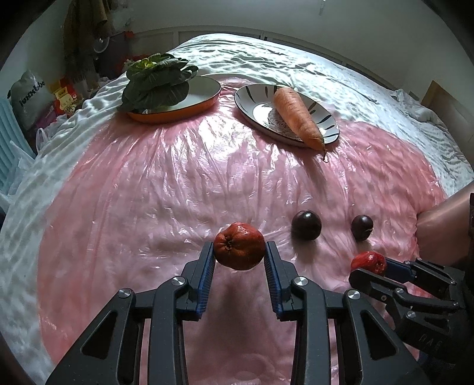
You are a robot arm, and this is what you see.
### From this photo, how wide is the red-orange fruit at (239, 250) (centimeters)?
~3.1cm.

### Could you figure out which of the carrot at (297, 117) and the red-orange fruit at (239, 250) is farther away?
The carrot.

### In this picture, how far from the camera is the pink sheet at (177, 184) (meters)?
~0.158m.

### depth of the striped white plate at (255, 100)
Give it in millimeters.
~305mm.

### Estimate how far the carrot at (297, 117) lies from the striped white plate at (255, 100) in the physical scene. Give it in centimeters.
~12.1cm.

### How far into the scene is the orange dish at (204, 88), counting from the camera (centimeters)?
~27.4cm.

